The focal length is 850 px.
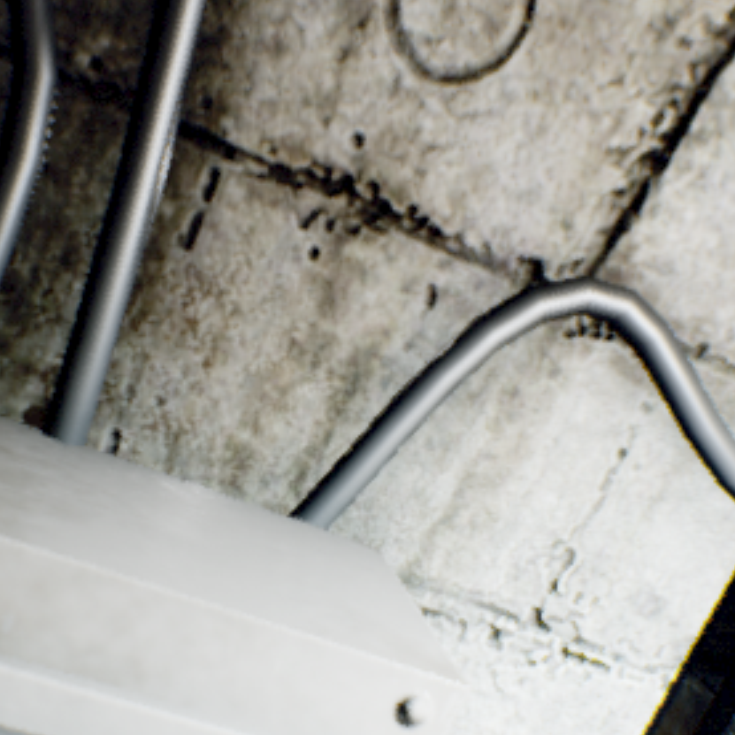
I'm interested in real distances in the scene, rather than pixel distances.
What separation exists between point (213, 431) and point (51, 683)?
33 cm

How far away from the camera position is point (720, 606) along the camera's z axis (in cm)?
216

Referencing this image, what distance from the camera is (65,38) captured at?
26.3 inches

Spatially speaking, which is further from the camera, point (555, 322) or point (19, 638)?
point (555, 322)

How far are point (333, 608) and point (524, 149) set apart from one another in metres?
0.42

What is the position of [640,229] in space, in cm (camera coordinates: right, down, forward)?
(24, -12, 80)

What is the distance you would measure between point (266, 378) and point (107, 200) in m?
0.21

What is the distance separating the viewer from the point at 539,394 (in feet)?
2.75

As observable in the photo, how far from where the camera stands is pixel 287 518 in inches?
29.5

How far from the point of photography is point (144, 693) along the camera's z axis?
1.65ft

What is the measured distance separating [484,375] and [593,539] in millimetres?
217

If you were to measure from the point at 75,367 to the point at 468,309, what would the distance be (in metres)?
0.35

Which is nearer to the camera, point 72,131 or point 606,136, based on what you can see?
point 72,131

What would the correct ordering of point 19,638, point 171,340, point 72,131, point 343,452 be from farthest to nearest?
point 343,452 → point 171,340 → point 72,131 → point 19,638

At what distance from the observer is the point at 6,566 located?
47 cm

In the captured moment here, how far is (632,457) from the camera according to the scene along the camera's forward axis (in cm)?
88

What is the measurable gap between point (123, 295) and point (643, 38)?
18.4 inches

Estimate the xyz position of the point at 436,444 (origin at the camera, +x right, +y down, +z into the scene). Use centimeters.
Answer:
(6, 8, 83)

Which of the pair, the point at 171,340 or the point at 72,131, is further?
the point at 171,340

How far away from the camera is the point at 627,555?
90 cm

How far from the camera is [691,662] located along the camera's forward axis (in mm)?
2170

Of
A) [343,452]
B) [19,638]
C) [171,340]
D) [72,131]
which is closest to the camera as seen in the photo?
[19,638]

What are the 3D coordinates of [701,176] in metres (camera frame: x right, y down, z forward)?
(0.28, -0.16, 0.79)
